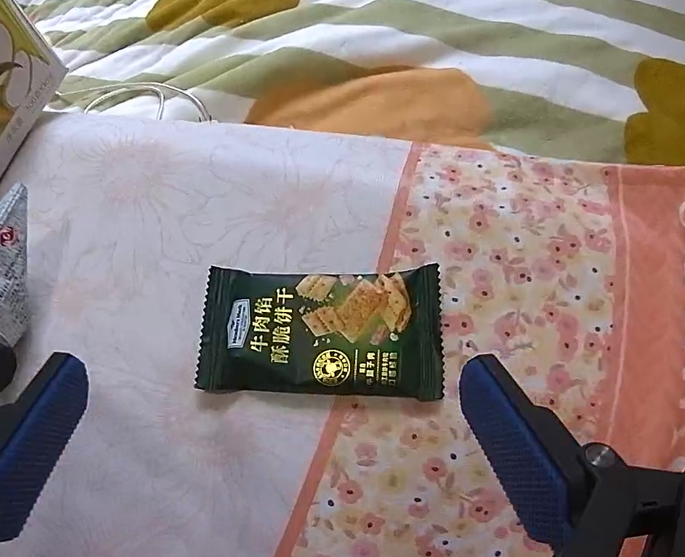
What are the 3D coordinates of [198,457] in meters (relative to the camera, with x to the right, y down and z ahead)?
(-0.056, 0.075, 0.167)

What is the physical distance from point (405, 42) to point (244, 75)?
7.66 inches

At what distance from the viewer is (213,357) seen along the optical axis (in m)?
0.18

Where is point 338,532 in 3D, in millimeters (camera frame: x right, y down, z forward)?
(2, 98, 152)

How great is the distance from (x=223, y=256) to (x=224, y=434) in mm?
80

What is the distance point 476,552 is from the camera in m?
0.14

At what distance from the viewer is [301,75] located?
46.3cm

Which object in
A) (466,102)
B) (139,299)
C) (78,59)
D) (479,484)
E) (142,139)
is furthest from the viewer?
(78,59)

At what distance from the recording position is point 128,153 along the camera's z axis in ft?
0.75

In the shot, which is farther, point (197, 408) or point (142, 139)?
point (142, 139)

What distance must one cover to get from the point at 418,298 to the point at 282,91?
14.65 inches

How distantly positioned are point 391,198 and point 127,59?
1.795 ft

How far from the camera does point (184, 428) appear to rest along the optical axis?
0.563ft

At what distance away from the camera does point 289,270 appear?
0.19 m

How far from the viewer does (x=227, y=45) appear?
50.7cm

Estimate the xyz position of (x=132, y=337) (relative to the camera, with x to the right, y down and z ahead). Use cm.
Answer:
(-9.5, 2.9, 18.8)

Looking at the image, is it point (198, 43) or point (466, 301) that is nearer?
point (466, 301)

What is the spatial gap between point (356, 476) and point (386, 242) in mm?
98

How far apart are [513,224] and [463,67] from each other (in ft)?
1.12

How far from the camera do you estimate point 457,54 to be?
46.3 centimetres

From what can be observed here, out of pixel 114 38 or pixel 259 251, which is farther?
pixel 114 38

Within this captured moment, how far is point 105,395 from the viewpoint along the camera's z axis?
178mm

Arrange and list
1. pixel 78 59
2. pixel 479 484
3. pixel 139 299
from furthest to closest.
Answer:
pixel 78 59
pixel 139 299
pixel 479 484
